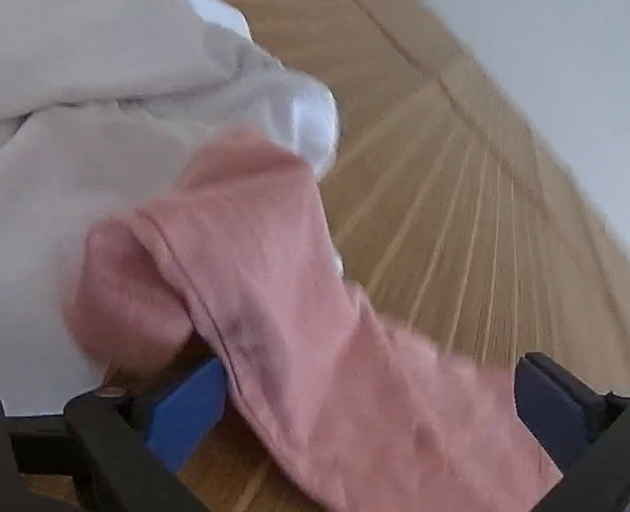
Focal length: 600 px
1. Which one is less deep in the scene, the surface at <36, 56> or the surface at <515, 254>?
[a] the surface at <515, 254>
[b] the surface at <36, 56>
[b]
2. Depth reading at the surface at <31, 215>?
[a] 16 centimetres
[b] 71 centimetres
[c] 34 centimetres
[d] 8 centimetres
[a]
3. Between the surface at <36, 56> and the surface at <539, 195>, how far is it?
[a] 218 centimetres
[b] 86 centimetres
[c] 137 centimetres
[b]
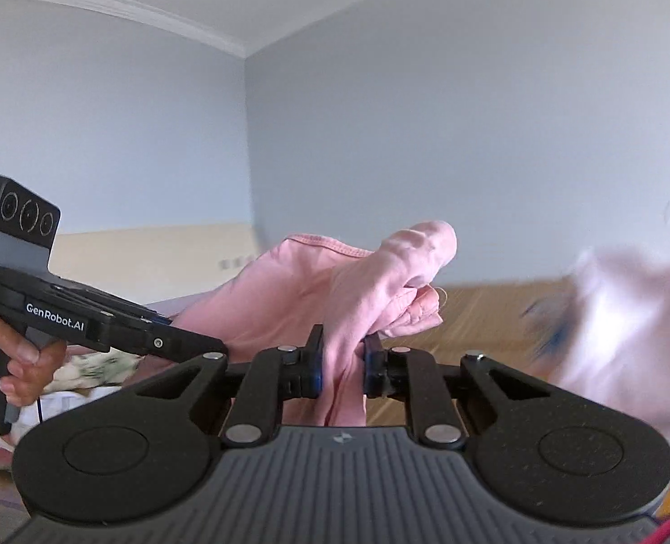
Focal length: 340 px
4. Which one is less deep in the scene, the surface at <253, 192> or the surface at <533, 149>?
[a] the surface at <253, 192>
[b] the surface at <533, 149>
[b]
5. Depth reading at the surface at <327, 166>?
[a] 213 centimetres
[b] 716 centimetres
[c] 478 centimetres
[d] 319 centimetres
[a]
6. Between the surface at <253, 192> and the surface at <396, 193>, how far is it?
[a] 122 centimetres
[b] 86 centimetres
[a]
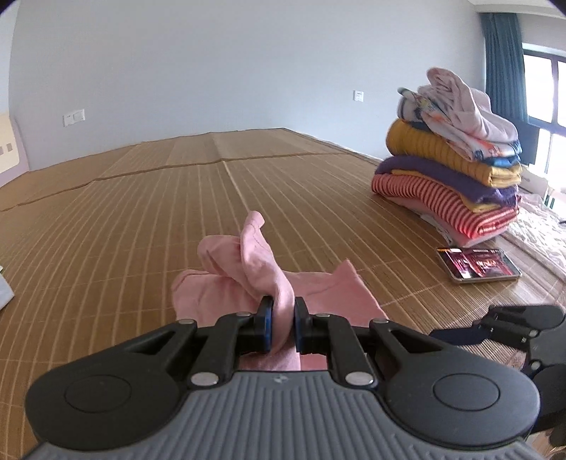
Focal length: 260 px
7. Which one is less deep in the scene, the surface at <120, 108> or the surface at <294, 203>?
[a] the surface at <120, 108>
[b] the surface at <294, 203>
[b]
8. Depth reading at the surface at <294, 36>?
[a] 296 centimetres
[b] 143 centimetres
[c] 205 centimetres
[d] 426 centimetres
[b]
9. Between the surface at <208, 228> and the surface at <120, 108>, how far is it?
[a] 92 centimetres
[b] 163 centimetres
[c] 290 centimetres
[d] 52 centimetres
[b]
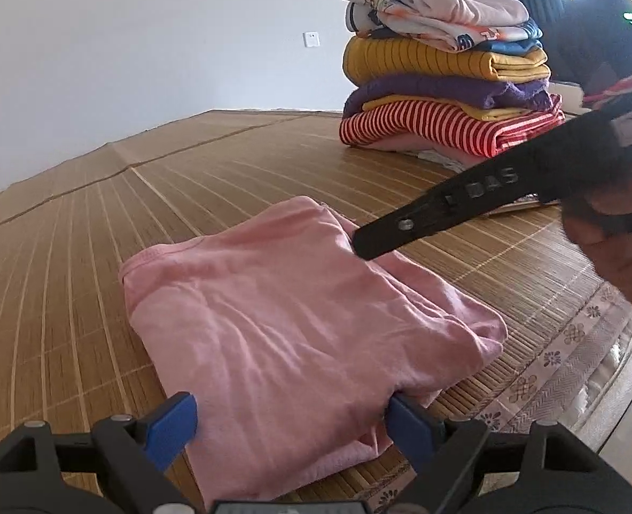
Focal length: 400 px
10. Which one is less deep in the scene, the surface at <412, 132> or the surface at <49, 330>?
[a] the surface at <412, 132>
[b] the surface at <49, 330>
[b]
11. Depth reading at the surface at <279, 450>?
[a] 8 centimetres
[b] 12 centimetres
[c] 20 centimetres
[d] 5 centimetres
[b]
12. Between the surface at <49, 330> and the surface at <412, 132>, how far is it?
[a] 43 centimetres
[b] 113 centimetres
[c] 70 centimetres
[a]
